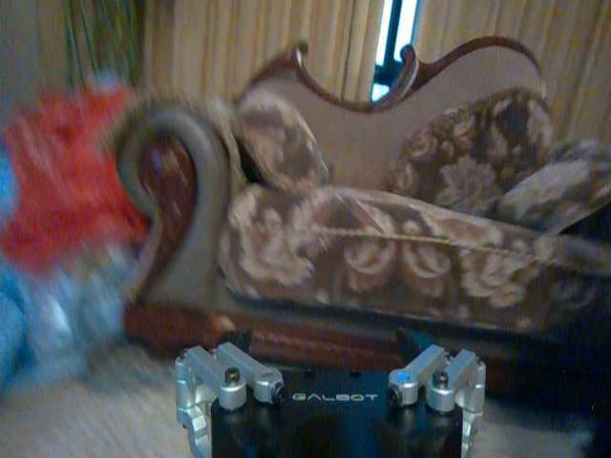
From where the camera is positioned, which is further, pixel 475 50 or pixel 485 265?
pixel 475 50

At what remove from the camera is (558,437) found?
1.008 meters

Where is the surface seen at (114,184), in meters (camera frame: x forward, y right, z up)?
(0.947, -0.600, 0.110)

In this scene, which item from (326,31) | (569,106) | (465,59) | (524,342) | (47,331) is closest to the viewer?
(47,331)

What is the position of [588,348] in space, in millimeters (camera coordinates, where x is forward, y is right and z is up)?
(967, 868, -273)

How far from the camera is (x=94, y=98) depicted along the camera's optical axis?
1244 millimetres

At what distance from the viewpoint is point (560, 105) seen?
240.1 centimetres

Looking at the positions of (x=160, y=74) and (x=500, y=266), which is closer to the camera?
(x=500, y=266)

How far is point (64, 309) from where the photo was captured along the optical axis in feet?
2.739

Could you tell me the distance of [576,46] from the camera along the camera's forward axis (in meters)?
2.340

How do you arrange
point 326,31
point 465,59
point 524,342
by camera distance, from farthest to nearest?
point 326,31
point 465,59
point 524,342

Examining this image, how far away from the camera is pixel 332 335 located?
966mm

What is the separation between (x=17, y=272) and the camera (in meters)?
0.830

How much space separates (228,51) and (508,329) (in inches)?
80.27

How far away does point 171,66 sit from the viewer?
2156 millimetres

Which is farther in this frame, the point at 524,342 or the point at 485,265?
the point at 524,342

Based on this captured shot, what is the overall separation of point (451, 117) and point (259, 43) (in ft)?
4.363

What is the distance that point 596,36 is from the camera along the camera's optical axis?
7.660 ft

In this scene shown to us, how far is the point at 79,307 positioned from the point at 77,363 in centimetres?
11.5

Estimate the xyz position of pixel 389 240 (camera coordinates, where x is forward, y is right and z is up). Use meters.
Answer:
(0.841, 0.213, -0.017)

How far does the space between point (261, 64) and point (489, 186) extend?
1540 mm

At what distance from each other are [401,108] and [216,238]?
1.235 m

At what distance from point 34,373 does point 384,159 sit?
1494 mm
